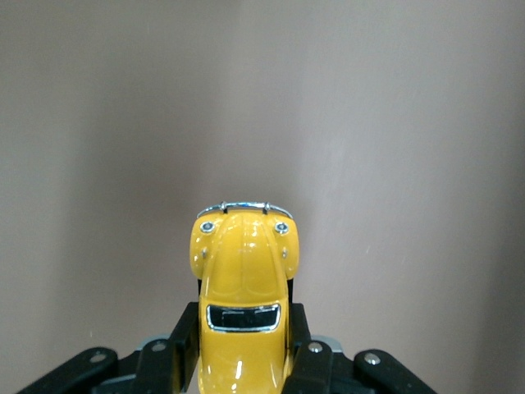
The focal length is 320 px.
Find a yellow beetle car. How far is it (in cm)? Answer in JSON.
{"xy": [244, 242], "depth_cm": 12.4}
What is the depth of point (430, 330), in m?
0.328
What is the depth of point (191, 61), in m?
0.336
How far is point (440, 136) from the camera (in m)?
0.319
